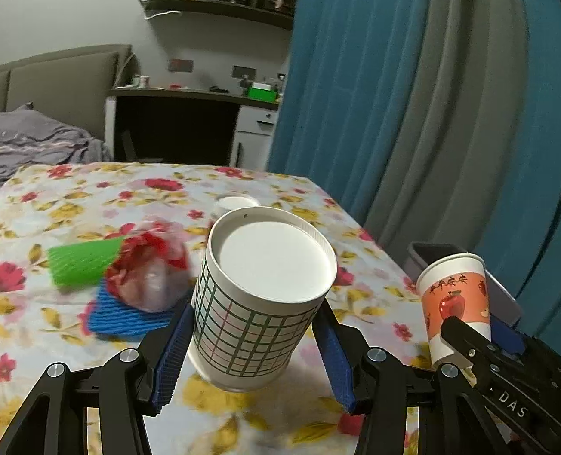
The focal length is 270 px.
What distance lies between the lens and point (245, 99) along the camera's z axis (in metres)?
1.267

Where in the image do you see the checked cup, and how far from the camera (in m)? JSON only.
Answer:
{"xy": [259, 298], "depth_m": 0.083}

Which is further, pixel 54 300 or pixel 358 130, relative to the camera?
pixel 358 130

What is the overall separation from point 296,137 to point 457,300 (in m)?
1.110

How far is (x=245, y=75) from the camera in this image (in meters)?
1.676

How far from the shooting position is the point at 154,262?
20.3 cm

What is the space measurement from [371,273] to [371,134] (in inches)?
17.99

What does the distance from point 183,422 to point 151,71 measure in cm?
195.8

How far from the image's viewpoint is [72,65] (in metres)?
1.004

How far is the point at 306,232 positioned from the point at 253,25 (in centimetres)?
202.5

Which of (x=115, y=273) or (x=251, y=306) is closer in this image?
(x=251, y=306)

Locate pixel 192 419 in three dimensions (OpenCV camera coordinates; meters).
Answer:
(-0.061, 0.142, 0.148)

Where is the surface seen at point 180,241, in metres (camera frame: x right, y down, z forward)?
(-0.090, 0.012, 0.223)

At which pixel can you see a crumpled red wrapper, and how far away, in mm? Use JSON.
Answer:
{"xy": [151, 273], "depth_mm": 203}

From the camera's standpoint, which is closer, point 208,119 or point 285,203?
point 285,203

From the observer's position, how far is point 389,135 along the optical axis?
0.614 meters

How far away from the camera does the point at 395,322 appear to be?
0.300 metres

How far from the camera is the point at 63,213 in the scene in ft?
1.032

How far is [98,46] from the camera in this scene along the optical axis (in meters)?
1.109
